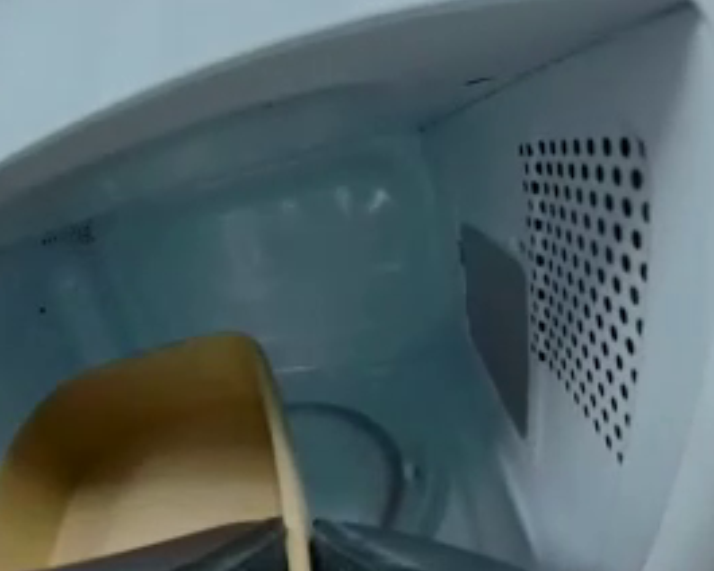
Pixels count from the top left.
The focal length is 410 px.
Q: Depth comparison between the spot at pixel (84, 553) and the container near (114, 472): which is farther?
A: container near (114, 472)
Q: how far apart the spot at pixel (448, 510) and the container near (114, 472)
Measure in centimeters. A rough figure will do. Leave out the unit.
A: 16
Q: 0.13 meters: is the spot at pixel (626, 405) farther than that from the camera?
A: No
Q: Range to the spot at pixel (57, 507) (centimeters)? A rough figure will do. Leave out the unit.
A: 13
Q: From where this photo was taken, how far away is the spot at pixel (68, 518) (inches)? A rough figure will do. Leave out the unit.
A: 5
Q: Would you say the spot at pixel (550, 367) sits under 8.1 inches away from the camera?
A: Yes
